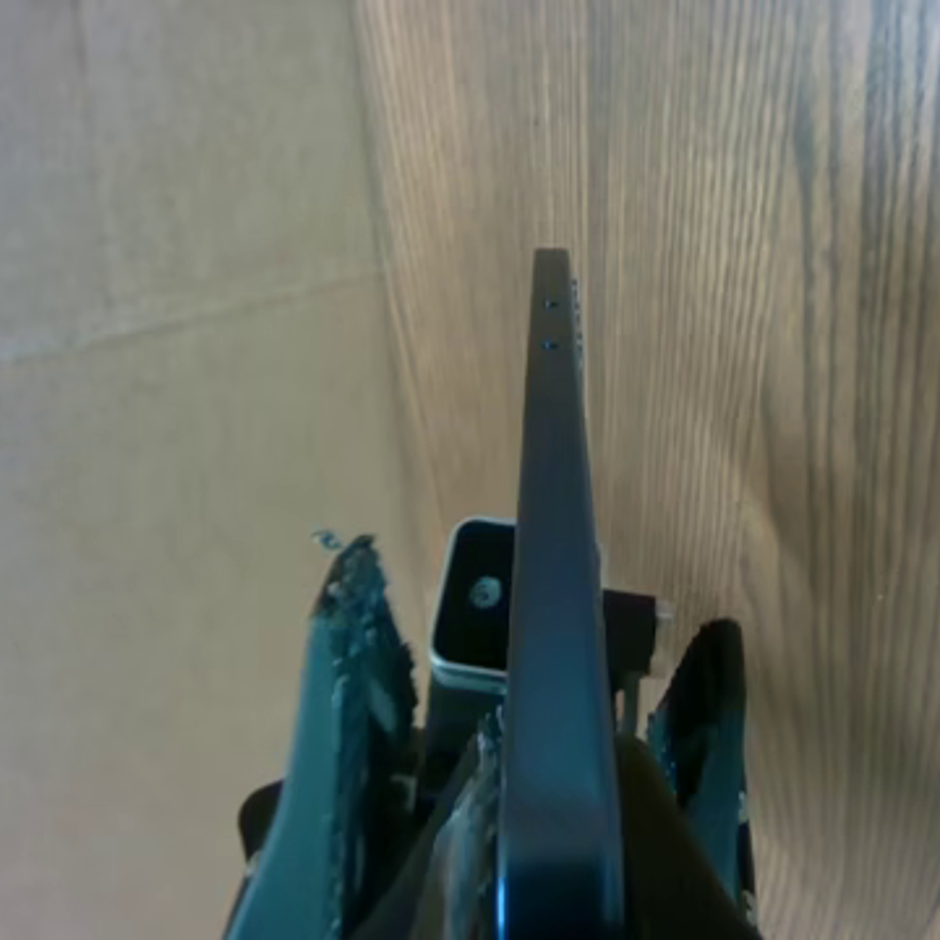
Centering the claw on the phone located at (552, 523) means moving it 4 mm to the left and 24 mm up.
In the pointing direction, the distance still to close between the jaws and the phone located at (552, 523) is 15 mm.
